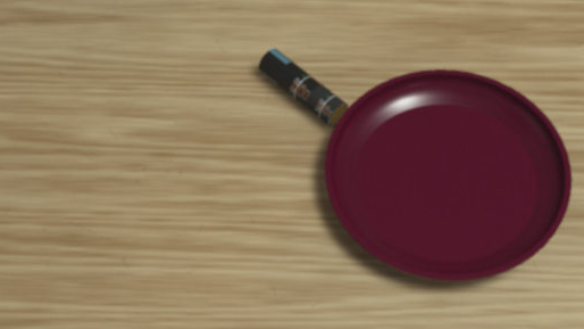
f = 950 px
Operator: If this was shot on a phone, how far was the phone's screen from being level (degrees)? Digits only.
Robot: 32
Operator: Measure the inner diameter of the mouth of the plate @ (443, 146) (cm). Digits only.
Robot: 14.4
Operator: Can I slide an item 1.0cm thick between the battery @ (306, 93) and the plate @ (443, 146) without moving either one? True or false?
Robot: false
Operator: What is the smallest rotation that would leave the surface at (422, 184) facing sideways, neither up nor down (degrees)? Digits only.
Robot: 90
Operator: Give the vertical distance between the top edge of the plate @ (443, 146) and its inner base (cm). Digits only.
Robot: 1.3
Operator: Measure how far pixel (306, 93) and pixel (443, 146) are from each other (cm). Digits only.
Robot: 9.5
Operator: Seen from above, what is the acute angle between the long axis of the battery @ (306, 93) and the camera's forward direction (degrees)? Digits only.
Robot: 42
